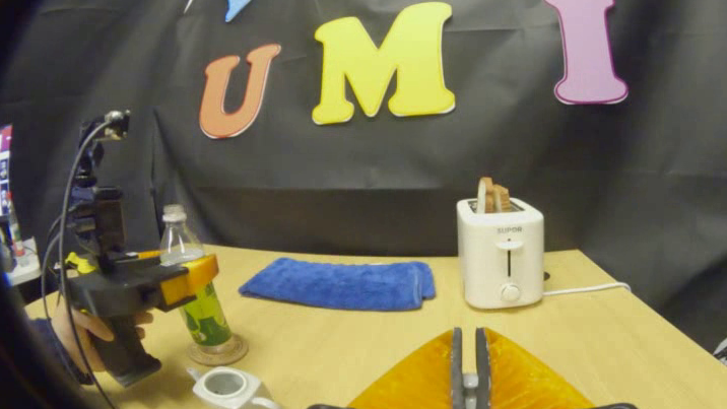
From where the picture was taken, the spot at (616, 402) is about 188 mm away.
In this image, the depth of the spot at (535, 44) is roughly 550 mm.
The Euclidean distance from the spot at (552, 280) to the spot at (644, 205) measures 273 mm.
